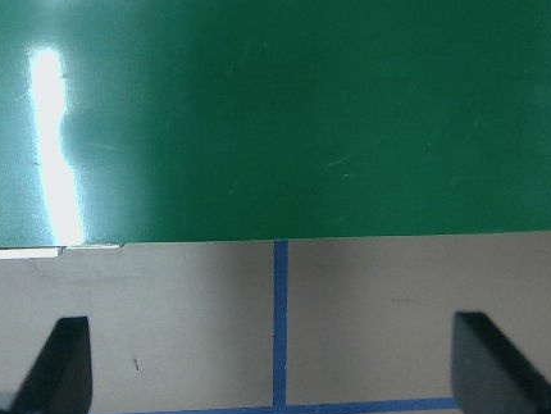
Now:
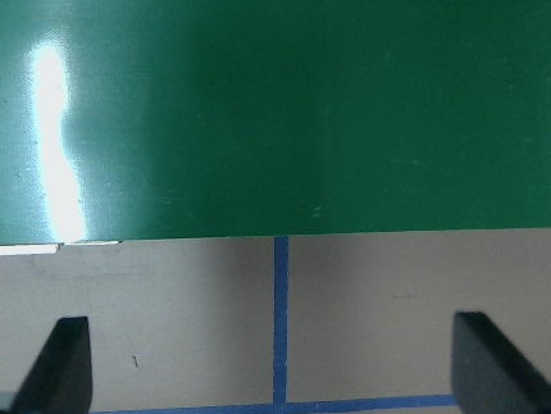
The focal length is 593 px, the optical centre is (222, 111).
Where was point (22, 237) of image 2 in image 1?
[23, 241]
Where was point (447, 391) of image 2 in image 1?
[448, 394]
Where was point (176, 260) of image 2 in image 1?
[176, 264]
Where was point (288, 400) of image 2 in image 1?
[289, 403]
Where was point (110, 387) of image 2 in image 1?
[111, 390]
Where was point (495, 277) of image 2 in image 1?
[493, 281]
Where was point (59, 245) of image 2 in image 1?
[61, 249]
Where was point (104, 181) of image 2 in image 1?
[105, 185]
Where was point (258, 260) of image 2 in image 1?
[258, 264]
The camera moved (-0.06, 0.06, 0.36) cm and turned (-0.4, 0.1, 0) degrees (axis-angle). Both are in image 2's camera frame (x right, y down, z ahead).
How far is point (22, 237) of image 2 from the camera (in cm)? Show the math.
Match in image 1: (23, 241)
Lens distortion: small
Corrected for the turn = (23, 241) rotated by (0.4, -0.1, 0) degrees = (22, 237)
Shift in x = 22 - 22 = 0 px, too small to triangulate
Depth ~ 32.2 cm
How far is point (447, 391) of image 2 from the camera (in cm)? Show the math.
Match in image 1: (448, 394)
Lens distortion: small
Corrected for the turn = (448, 394) rotated by (0.4, -0.1, 0) degrees = (446, 389)
Shift in y = 389 - 391 = -2 px, too small to triangulate
Depth ~ 43.9 cm
